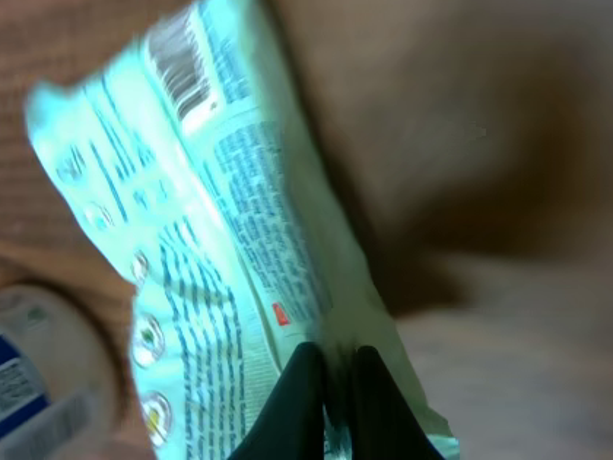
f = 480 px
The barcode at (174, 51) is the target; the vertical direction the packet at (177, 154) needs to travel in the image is up.
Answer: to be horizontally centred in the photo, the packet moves right.
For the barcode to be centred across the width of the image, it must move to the right.
